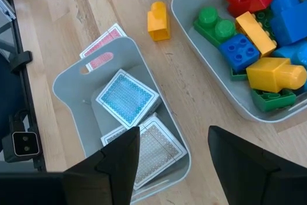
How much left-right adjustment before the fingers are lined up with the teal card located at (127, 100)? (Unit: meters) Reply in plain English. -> The side offset from the fingertips to the teal card located at (127, 100) works out to 0.052 m left.
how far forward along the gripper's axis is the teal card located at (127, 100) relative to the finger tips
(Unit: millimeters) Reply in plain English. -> The forward offset of the teal card located at (127, 100) from the gripper's fingertips along the gripper's pointing direction is 169 mm.
